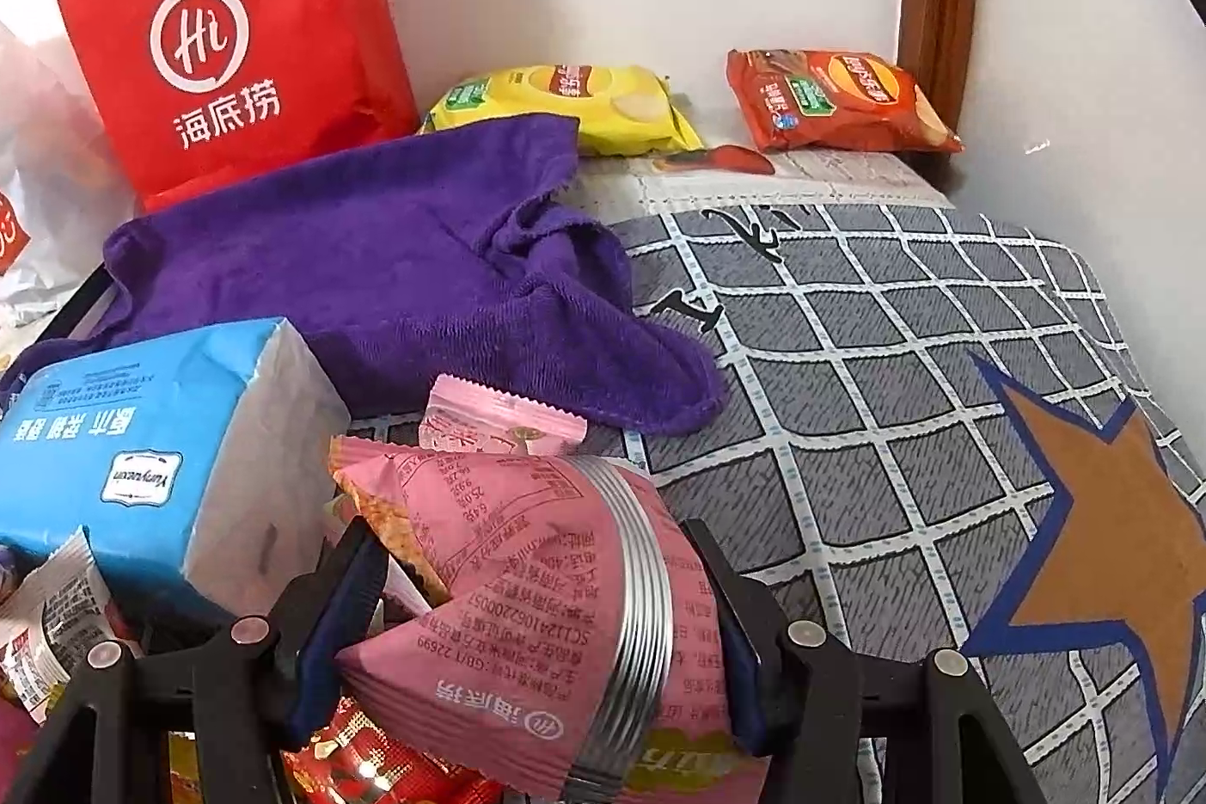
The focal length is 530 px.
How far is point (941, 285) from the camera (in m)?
0.193
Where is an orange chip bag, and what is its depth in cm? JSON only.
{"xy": [837, 99], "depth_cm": 30.6}
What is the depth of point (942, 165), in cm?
36.0
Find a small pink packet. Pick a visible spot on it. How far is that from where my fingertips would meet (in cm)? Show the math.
Where the fingertips would meet: pixel (534, 536), depth ≈ 12.9 cm
Small pink packet: pixel (506, 421), depth ≈ 15.8 cm
Ahead = object depth - fingertip depth = 15.8 - 12.9 = 2.9 cm
Right of the fingertips ≈ -0.8 cm
Down from the fingertips ≈ -2.7 cm
Distance = √(ahead² + right² + down²) = √(2.9² + (-0.8)² + (-2.7)²) = 4.0 cm
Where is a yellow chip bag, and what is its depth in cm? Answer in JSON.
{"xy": [571, 103], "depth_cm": 31.6}
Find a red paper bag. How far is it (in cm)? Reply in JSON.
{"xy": [235, 21], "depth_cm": 24.1}
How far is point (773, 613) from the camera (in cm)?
7.7
